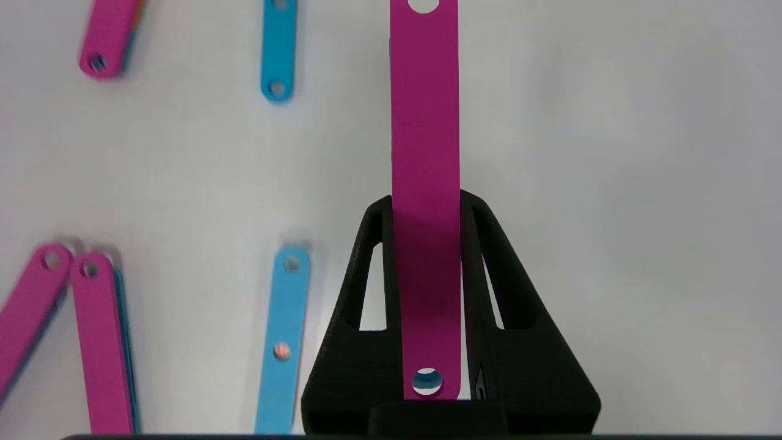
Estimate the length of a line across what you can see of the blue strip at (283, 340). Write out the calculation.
Real size: about 2.0 cm
Edge pixels: (265, 338), (300, 342)
Size in pixels = sqrt((300 - 265)^2 + (342 - 338)^2) = 35 px
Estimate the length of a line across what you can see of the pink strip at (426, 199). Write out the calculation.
Real size: about 2.1 cm
Edge pixels: (392, 199), (459, 199)
Size in pixels = 459 - 392 = 67 px
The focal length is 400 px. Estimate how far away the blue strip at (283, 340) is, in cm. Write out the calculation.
Distance = focal length * real size / size in pixels = 400 * 2.0 / 35 = 22.9 cm
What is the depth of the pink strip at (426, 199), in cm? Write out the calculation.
Distance = focal length * real size / size in pixels = 400 * 2.1 / 67 = 12.5 cm
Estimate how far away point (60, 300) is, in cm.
22.1
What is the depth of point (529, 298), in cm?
9.1
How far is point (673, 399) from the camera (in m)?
0.257
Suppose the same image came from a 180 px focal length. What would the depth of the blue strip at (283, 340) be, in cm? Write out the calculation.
Distance = focal length * real size / size in pixels = 180 * 2.0 / 35 = 10.3 cm
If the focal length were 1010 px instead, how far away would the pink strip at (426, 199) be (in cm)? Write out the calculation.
Distance = focal length * real size / size in pixels = 1010 * 2.1 / 67 = 31.7 cm
